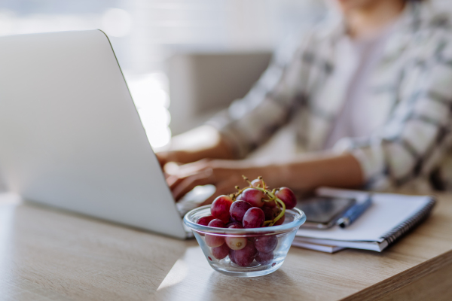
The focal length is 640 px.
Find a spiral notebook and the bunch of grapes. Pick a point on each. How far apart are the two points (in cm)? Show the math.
Spiral notebook: pixel (372, 220), depth ≈ 77.5 cm
Bunch of grapes: pixel (248, 217), depth ≈ 60.4 cm
Offset in the image plane ≈ 15.8 cm
Depth offset = 77.5 - 60.4 = 17.1 cm
Total distance = √(offset in the image plane² + depth offset²) = √(15.8² + 17.1²) = 23.3 cm
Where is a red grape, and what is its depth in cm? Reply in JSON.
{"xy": [252, 197], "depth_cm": 62.1}
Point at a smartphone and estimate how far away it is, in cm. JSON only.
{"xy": [323, 211], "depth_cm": 80.4}
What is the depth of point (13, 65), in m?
0.71
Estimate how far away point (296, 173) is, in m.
0.98
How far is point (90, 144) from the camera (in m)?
0.74
